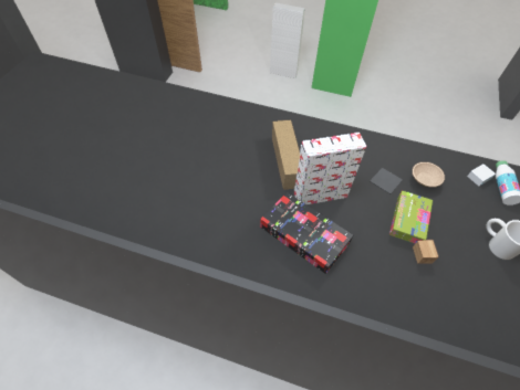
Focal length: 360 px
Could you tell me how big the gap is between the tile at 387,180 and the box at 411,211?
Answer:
2.2 centimetres
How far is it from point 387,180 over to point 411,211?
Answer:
13.6 centimetres
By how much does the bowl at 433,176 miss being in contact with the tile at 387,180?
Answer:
3.2 centimetres
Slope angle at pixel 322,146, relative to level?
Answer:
0 degrees
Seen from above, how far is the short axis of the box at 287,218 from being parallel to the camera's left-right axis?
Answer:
52 degrees
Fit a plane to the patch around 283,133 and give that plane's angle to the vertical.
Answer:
90 degrees
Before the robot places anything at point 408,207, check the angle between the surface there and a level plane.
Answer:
0 degrees
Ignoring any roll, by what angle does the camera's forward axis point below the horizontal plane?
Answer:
54 degrees
